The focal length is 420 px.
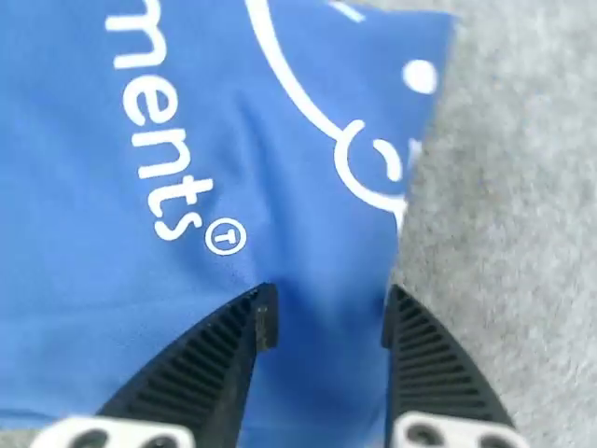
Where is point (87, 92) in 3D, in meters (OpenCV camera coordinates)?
(-0.069, -0.041, 0.132)

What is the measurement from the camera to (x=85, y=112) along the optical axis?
0.437 feet

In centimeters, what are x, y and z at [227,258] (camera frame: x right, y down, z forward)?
(-2.8, 1.2, 14.5)

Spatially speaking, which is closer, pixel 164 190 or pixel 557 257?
pixel 164 190

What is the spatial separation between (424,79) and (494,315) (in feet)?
0.380

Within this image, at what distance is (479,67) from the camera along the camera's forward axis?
0.162m

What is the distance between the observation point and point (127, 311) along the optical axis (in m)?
0.139

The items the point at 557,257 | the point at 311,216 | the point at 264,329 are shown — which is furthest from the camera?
the point at 557,257

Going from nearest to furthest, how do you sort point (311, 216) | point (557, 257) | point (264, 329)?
1. point (264, 329)
2. point (311, 216)
3. point (557, 257)

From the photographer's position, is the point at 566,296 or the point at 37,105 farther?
the point at 566,296

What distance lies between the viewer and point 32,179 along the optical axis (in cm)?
13.1

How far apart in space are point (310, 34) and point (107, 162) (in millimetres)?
79

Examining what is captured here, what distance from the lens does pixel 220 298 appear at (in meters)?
0.145

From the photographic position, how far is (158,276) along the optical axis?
140 mm

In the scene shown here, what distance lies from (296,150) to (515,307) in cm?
13.6

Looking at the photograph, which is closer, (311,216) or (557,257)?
(311,216)

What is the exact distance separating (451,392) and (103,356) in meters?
0.111

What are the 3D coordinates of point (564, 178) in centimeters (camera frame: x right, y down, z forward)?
(11.4, -2.0, 18.8)

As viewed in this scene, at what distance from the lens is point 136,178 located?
0.447 feet

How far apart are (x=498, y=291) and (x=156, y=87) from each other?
0.553 ft

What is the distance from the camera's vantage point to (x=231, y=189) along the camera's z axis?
14.1 centimetres

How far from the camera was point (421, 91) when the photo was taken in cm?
15.8

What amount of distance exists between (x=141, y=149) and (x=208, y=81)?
0.032 m
